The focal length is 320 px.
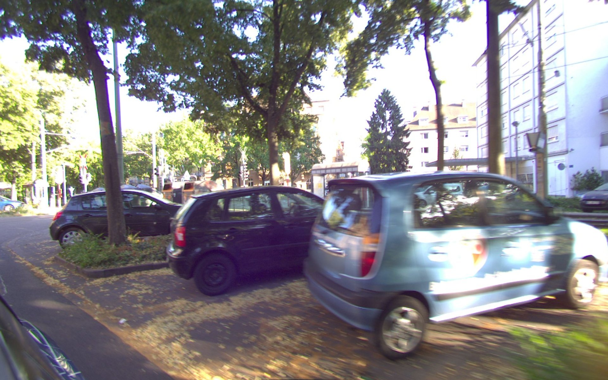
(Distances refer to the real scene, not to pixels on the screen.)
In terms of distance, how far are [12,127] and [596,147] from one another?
4722 centimetres

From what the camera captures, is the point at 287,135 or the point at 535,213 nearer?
the point at 535,213

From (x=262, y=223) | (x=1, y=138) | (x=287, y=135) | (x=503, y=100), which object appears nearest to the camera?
(x=262, y=223)

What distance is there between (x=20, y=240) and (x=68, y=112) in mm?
26187

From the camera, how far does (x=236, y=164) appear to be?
6281 cm

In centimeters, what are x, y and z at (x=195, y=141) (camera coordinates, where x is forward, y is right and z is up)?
(4311, -1414, 629)

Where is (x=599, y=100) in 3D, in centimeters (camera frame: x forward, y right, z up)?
(2609, 2480, 711)

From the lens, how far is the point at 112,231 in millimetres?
8196

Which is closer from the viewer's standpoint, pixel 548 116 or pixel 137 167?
pixel 548 116

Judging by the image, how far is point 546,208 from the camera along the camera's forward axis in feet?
10.6

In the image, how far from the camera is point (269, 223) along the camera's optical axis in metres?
4.65

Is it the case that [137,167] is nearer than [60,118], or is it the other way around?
[60,118]

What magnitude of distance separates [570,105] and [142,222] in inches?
1312

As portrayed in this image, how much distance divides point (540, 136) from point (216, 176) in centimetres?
4882

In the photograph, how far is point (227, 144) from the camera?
5869 centimetres

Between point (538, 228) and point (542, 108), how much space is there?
3542cm

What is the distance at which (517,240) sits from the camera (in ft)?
9.65

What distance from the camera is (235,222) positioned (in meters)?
4.51

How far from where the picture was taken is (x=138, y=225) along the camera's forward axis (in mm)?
8370

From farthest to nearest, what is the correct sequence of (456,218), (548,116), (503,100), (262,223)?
(548,116)
(503,100)
(262,223)
(456,218)

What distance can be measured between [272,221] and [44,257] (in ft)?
20.5

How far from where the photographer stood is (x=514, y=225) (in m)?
3.02

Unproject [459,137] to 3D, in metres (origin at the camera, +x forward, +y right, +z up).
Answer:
(61.83, 31.39, 9.73)
